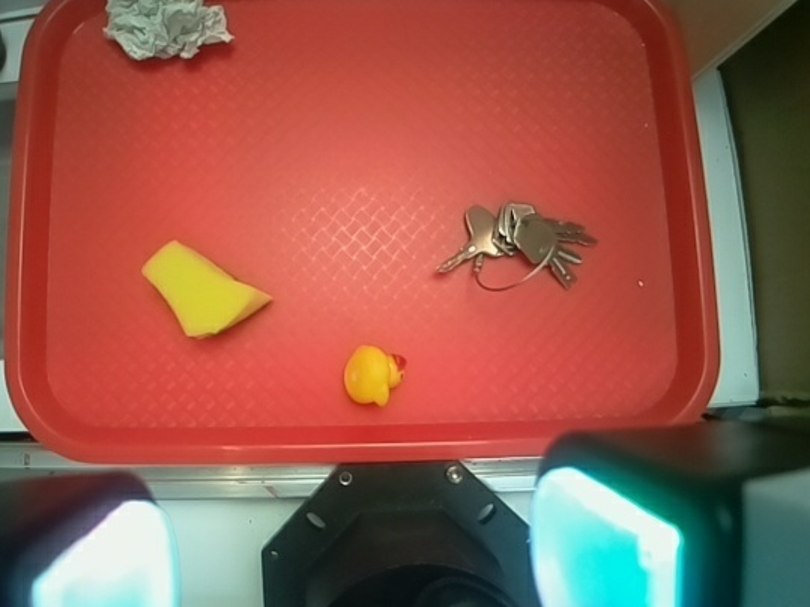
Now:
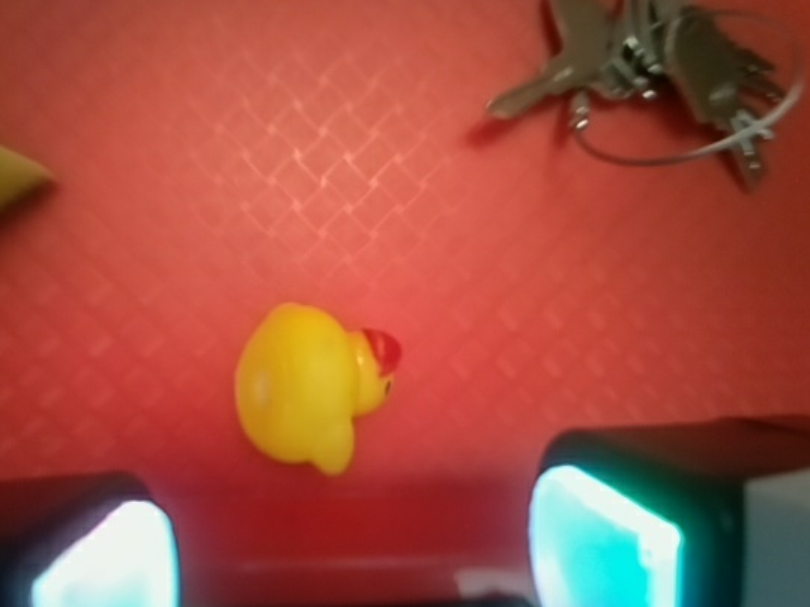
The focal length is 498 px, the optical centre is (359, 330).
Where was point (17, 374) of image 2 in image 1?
[257, 375]
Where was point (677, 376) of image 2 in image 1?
[533, 373]
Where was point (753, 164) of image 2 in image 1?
[567, 277]
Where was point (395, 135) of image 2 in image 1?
[403, 277]
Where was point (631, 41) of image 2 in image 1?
[501, 230]
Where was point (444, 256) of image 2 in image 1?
[424, 324]
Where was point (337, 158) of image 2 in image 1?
[380, 288]
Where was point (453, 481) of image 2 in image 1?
[432, 418]
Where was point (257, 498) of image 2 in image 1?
[351, 424]
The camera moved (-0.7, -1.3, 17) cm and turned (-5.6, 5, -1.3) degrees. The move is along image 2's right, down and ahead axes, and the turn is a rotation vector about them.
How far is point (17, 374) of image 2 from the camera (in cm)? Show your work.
Match in image 1: (257, 375)
Lens distortion: too large to triangulate
Depth ≈ 10.6 cm
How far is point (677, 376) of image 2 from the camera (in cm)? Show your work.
Match in image 1: (533, 373)
Lens distortion: too large to triangulate
Depth ≈ 12.4 cm
